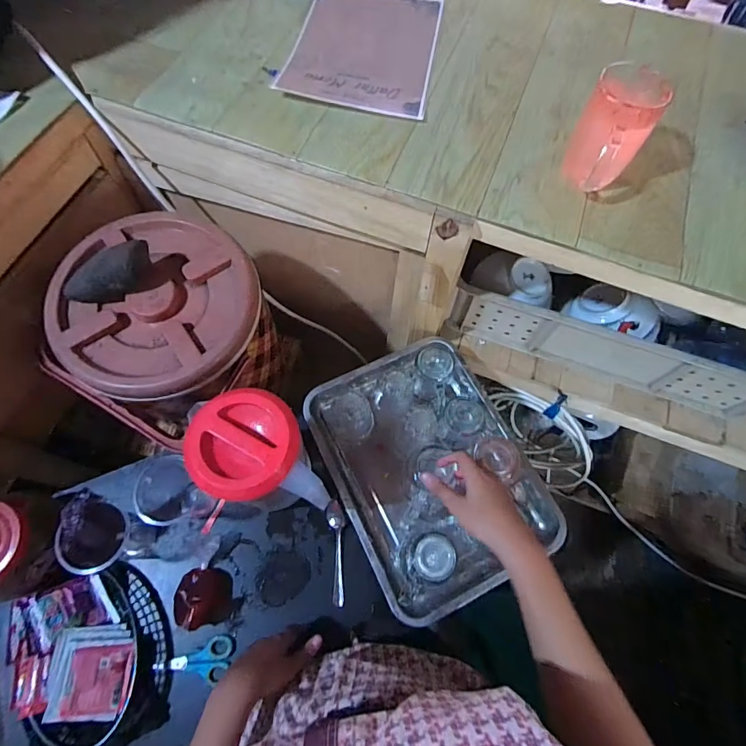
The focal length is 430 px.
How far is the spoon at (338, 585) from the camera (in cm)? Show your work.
Edge pixels: (333, 499), (342, 608)
Actual span parallel to the image plane ≈ 16.5 cm
Span in pixels = √((342 - 333)² + (608 - 499)²) = 109 px
Distance from the camera = focal length · actual span / span in pixels = 430 · 16.5 / 109 = 65.1 cm
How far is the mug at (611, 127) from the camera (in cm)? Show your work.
Edge pixels: (646, 66), (583, 192)
Actual span parallel to the image plane ≈ 16.7 cm
Span in pixels = √((646 - 583)² + (192 - 66)²) = 141 px
Distance from the camera = focal length · actual span / span in pixels = 430 · 16.7 / 141 = 50.9 cm
